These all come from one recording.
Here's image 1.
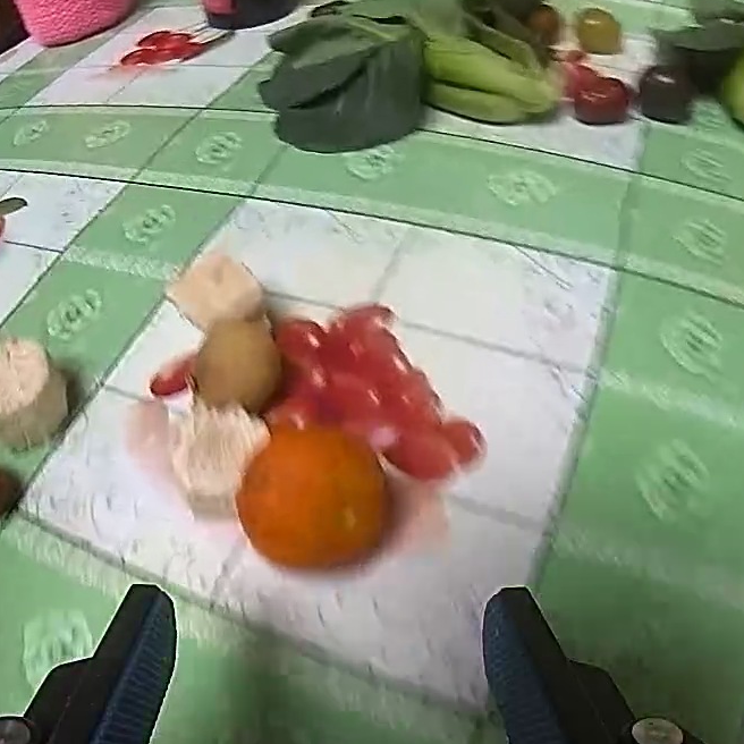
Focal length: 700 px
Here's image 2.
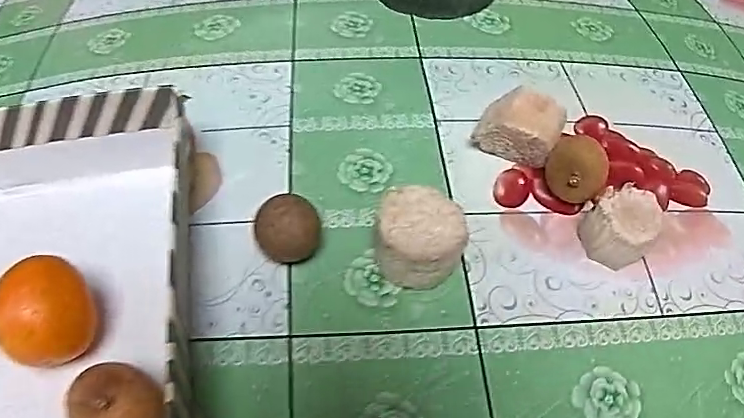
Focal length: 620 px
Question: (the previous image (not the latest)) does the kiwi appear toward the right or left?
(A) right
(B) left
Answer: B

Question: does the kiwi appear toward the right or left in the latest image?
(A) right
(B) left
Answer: A

